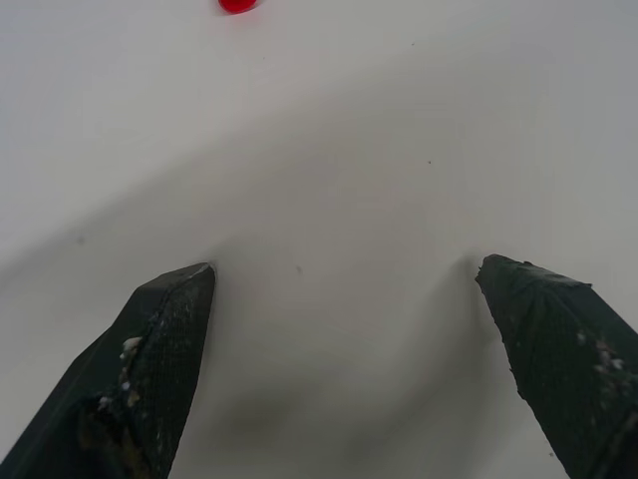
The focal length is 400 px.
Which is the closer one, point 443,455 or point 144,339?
point 144,339

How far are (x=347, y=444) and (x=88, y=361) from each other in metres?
0.064

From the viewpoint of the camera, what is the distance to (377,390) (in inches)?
3.97

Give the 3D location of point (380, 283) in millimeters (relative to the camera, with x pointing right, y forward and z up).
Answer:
(17, 107, -12)

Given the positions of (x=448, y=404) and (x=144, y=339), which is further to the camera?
(x=448, y=404)

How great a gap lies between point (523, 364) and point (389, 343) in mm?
33

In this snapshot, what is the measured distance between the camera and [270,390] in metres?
0.098

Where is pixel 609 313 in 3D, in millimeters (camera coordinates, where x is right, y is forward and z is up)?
(51, 68, -13)

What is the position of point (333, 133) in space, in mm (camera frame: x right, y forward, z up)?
(4, 118, 32)

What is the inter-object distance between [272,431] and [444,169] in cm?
8.7

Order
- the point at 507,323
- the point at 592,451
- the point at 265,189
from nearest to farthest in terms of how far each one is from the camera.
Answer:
the point at 592,451 → the point at 507,323 → the point at 265,189

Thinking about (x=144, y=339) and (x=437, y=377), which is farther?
(x=437, y=377)

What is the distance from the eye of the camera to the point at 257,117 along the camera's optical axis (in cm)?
11.7

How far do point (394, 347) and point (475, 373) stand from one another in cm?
2.2

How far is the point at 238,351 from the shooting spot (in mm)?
101

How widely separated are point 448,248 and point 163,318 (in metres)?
0.077

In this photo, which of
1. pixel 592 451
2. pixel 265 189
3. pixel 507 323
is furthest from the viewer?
pixel 265 189

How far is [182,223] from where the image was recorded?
106 mm

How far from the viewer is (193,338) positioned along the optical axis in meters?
0.084

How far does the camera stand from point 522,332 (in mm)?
80

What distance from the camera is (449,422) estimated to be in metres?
0.099

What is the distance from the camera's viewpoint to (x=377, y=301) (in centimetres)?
10.6

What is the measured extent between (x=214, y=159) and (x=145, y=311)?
0.181 feet
